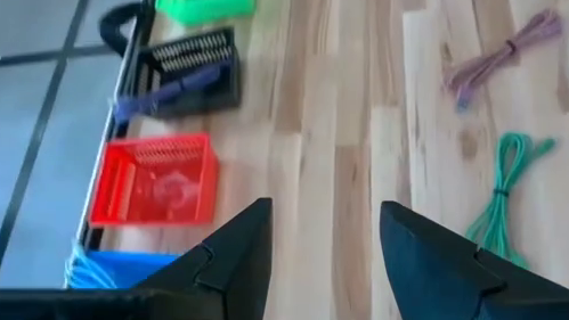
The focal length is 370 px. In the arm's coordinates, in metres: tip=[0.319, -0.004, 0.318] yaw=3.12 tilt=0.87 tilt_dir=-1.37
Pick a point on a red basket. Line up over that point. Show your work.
Red basket: pixel (157, 182)
Spot straight below the gripper: (384, 317)
Gap right in the picture ≈ -0.287 m
Gap up in the picture ≈ 0.178 m
Picture right, in the arm's axes = (cos(yaw), sin(yaw)) = (cos(3.12), sin(3.12)) = (-1.000, 0.022)
Picture up, in the arm's axes = (-sin(yaw), cos(yaw)) = (-0.022, -1.000)
Move = gap right × picture right + gap up × picture up = -0.287 × (-1.000, 0.022) + 0.178 × (-0.022, -1.000) = (0.283, -0.184) m
Target = tip + move = (0.319, -0.004) + (0.283, -0.184) = (0.602, -0.188) m
Distance to move = √(0.283² + (-0.184)²) = 0.338 m
Lined up before the move (within 0.02 m)? 0.338 ≥ 0.02, so no
